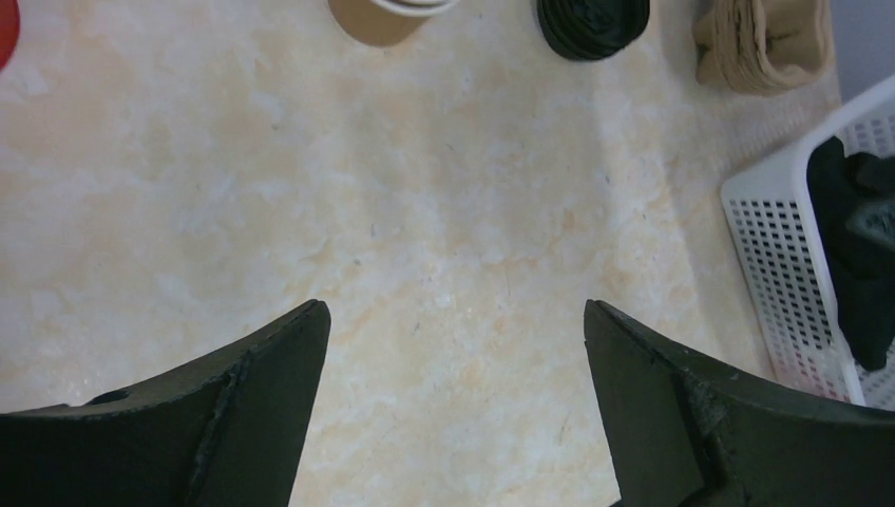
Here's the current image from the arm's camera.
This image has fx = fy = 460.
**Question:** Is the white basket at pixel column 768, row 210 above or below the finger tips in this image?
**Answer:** above

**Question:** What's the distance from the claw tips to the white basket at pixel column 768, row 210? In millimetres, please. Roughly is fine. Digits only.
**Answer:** 395

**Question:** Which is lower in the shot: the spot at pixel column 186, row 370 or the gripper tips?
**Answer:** the spot at pixel column 186, row 370

